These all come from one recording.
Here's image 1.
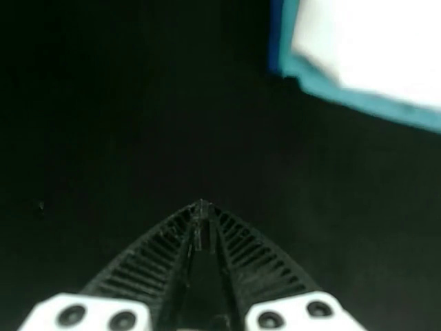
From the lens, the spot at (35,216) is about 25 cm away.
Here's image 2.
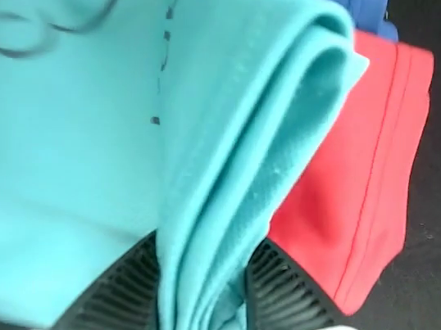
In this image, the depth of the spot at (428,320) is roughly 26 cm.
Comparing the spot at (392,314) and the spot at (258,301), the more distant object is the spot at (392,314).
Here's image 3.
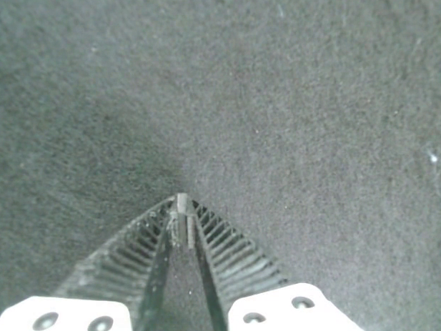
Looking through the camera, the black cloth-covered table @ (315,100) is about 16 cm away.
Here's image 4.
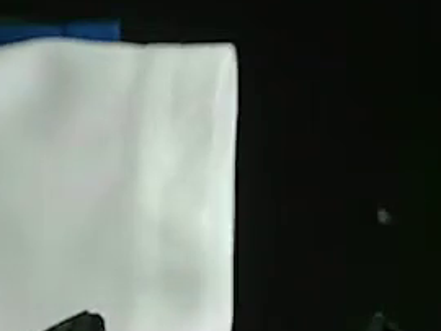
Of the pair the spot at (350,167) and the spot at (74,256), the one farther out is the spot at (350,167).
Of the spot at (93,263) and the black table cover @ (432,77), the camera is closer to the spot at (93,263).
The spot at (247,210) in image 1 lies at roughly 26 cm from the camera.
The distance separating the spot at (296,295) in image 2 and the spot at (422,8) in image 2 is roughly 25 cm.
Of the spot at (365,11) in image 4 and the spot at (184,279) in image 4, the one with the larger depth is the spot at (365,11) in image 4.
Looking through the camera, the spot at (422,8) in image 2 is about 26 cm away.
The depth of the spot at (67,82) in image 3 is 15 cm.
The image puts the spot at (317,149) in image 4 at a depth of 32 cm.
